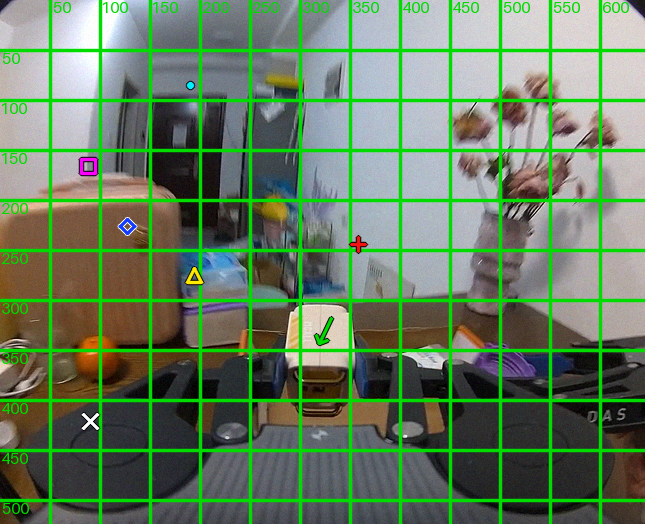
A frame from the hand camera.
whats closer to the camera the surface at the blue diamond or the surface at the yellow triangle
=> The surface at the blue diamond.
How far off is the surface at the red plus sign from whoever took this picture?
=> 179.2 centimetres.
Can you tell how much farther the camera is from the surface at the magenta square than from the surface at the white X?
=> 177.5 centimetres.
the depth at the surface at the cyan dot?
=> 358.5 centimetres.
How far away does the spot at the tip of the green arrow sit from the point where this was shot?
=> 12.9 centimetres.
